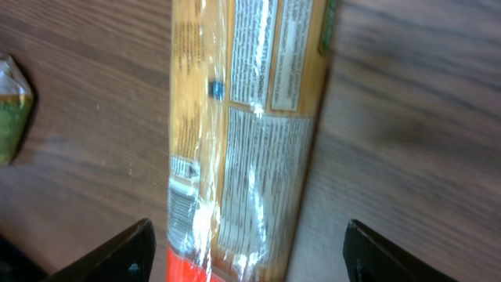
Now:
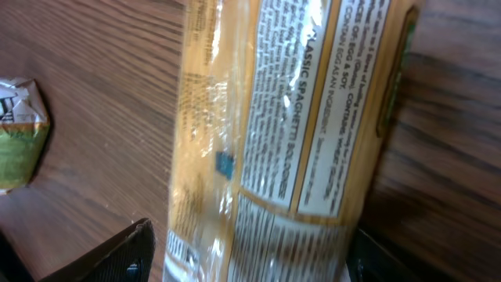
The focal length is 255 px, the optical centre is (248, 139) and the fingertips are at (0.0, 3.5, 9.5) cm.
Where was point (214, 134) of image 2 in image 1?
[206, 68]
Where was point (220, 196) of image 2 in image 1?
[214, 116]
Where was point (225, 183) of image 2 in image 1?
[217, 104]
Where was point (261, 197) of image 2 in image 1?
[245, 103]
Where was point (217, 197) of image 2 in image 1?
[211, 118]
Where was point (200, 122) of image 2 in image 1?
[193, 62]
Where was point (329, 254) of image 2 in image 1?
[294, 138]
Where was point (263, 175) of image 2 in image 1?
[246, 87]
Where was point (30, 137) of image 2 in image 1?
[17, 108]
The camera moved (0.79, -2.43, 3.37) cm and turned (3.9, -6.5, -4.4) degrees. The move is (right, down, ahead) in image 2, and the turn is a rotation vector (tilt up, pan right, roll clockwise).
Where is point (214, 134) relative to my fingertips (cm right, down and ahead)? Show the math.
Same point in image 1: (206, 68)
Lens distortion: small
With the camera's turn undone = (206, 68) rotated by (-3.9, 6.5, 4.4) degrees = (240, 85)
Parallax in y = 85 - 134 = -49 px
Pixels from centre = 85 - 139 = -54 px
Depth = (focal length * move down - pixels from centre * move ahead) / parallax = (255 * (-2.43) - (-54) * 3.37) / (-49) = (-619.65 - (-181.98)) / (-49) = -437.67 / (-49) = 8.9 cm
Right of the camera = (x - centre x) * depth / focal length = (214 - 248) * 8.9 / 255 = -1.2 cm
Down from the camera = (y - centre y) * depth / focal length = (134 - 139) * 8.9 / 255 = -0.2 cm
From the fingertips = (right, down, depth) - fingertips = (-1.2, -0.2, 8.9) - (0.0, 3.5, 9.5) = (-1.2, -3.7, -0.6) cm
Is that point where the fingertips would close? no
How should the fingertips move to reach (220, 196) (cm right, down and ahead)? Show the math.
Same point in image 1: (214, 116)
Lens distortion: small
With the camera's turn undone = (214, 116) rotated by (-3.9, 6.5, 4.4) degrees = (244, 132)
Parallax in y = 132 - 196 = -64 px
Pixels from centre = 132 - 139 = -7 px
Depth = (focal length * move down - pixels from centre * move ahead) / parallax = (255 * (-2.43) - (-7) * 3.37) / (-64) = (-619.65 - (-23.59)) / (-64) = -596.06 / (-64) = 9.3 cm
Right of the camera = (x - centre x) * depth / focal length = (220 - 248) * 9.3 / 255 = -1.0 cm
Down from the camera = (y - centre y) * depth / focal length = (196 - 139) * 9.3 / 255 = 2.1 cm
From the fingertips = (right, down, depth) - fingertips = (-1.0, 2.1, 9.3) - (0.0, 3.5, 9.5) = (-1.0, -1.4, -0.2) cm
Is that point where the fingertips would close? maybe
